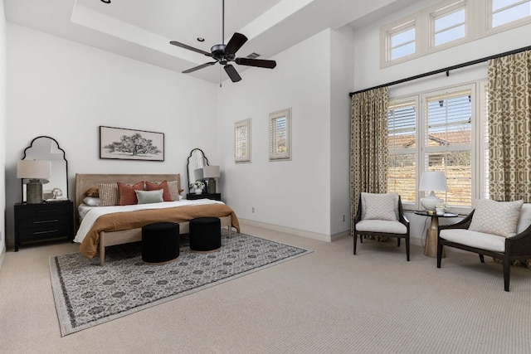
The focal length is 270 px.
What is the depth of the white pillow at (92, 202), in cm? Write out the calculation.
Opposite edges: (82, 200), (100, 202)
True span ≈ 31.9 cm
Apparent span = √((100 − 82)² + (202 − 200)²) = 18 px
Depth = focal length × true span ÷ apparent span = 270 × 31.9 ÷ 18 = 478.5 cm
